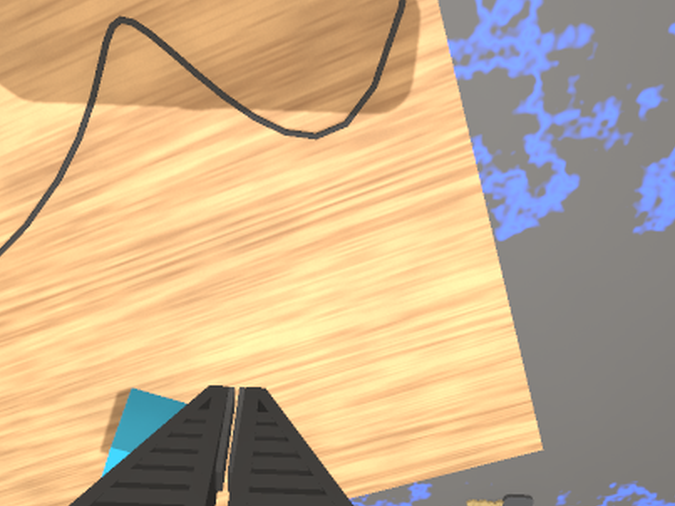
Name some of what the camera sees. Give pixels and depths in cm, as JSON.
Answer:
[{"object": "key", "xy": [506, 505], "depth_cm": 42.7}]

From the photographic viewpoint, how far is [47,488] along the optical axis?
40.0 centimetres

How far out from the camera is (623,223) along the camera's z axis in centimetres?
33.7

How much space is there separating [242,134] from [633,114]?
18.6cm

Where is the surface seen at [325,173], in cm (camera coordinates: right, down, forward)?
(-0.7, -3.9, 31.2)

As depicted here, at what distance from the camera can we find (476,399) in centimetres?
38.4

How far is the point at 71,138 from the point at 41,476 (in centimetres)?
24.2

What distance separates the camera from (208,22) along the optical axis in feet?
0.911

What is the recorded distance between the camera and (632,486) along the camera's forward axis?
428mm

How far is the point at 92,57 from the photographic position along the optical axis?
280 mm

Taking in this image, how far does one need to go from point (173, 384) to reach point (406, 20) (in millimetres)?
238

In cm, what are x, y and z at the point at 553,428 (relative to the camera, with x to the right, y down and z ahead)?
(13.7, 11.3, 40.0)

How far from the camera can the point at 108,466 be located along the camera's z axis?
32.5 cm

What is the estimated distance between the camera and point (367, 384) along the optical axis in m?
0.374
